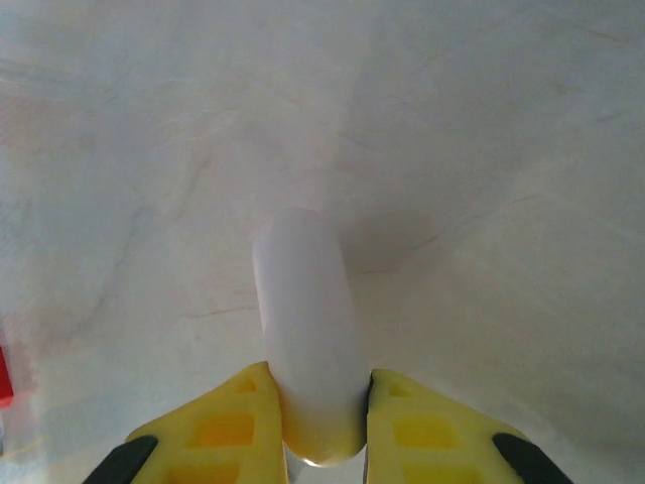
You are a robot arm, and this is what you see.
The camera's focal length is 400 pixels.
1. Tell me how far into the scene the white charging case at (307, 314) sits, measured from the camera.
81 millimeters
2. Work out how far pixel (466, 370) is from the camera's viewpoint.
99 millimeters
3. Which one is more distant from the lens: pixel (404, 248) or pixel (574, 353)?
Pixel (404, 248)
4. Give an estimate of the distance between the white charging case at (307, 314) and pixel (282, 410).
19 millimeters
5. what's the real distance pixel (466, 370) to pixel (404, 248)
35 millimeters
